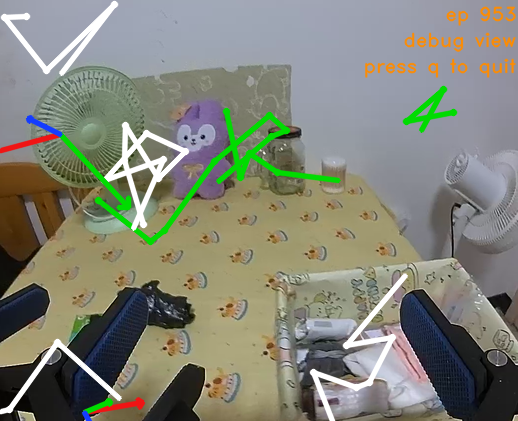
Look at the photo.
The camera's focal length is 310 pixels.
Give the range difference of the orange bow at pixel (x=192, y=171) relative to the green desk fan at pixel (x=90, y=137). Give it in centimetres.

Roughly 21.1 cm farther from the camera.

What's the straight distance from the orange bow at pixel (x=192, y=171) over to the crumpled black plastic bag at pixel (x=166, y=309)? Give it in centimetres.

It comes to 36.4 cm.

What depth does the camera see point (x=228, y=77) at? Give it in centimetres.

Around 66.0 cm.

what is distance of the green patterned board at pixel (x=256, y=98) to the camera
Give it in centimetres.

That's 68.4 cm.

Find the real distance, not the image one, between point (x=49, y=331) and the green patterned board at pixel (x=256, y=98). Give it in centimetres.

They're about 62.8 cm apart.

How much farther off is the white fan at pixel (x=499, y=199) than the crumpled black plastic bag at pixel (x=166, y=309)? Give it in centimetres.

Looks like 23.6 cm.

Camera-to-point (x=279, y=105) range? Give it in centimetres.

Point (x=279, y=105) sits about 69.1 cm away.

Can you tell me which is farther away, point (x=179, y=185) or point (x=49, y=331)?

Point (x=179, y=185) is the more distant one.

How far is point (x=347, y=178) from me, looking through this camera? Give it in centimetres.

73.4 cm from the camera.

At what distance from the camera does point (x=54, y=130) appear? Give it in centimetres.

I'd estimate 40.9 cm.

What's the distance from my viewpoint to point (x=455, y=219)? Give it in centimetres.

Depth: 66.5 cm.

